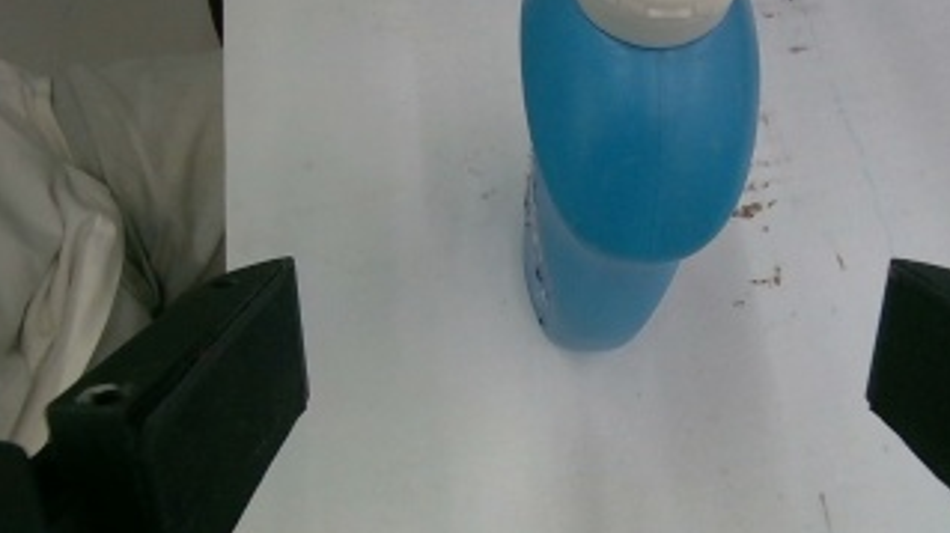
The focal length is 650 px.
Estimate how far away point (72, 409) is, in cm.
5.9
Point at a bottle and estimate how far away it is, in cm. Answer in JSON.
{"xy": [638, 49], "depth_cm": 12.6}
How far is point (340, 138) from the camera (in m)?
0.314
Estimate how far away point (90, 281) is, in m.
0.393
